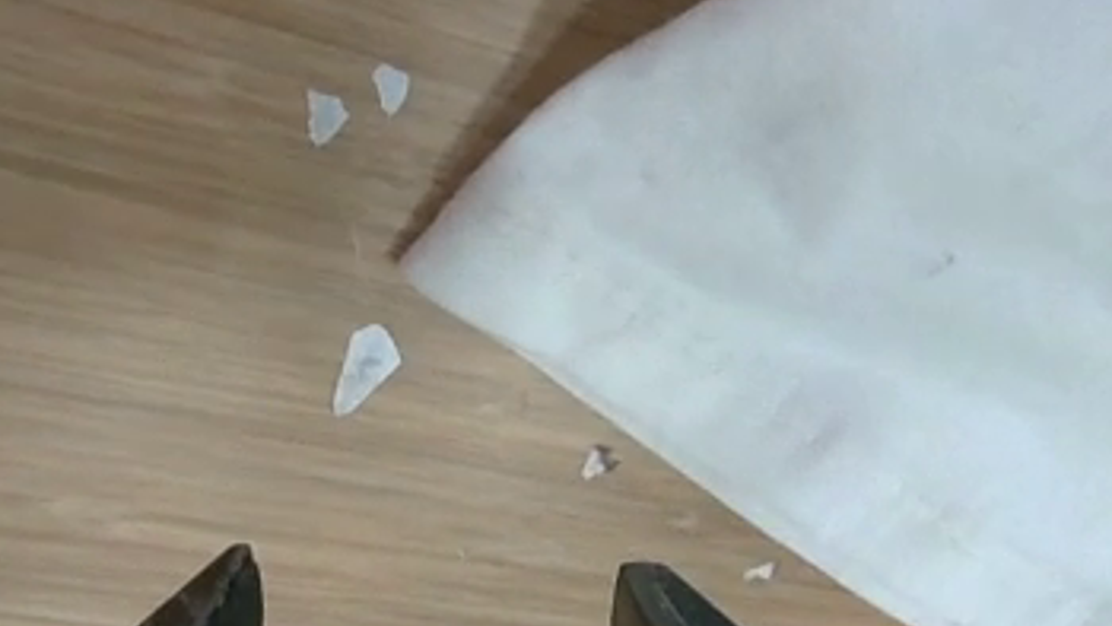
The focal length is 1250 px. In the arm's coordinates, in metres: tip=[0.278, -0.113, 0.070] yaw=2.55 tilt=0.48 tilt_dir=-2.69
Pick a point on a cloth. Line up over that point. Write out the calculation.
Cloth: at (1024, 243)
Spot straight below the gripper: (351, 381)
Offset right in the picture: about 0.099 m
Offset up in the picture: about 0.025 m
Picture right, in the arm's axes = (cos(yaw), sin(yaw)) = (cos(2.55), sin(2.55)) = (-0.830, 0.558)
Picture up, in the arm's axes = (-sin(yaw), cos(yaw)) = (-0.558, -0.830)
Move = offset right * picture right + offset up * picture up = 0.099 * (-0.830, 0.558) + 0.025 * (-0.558, -0.830) = (-0.096, 0.034) m
Target = tip + move = (0.278, -0.113) + (-0.096, 0.034) = (0.182, -0.079) m
Length of the move = sqrt((-0.096)^2 + 0.034^2) = 0.102 m
Lined up before moving (within 0.02 m)? 0.102 >= 0.02, so no
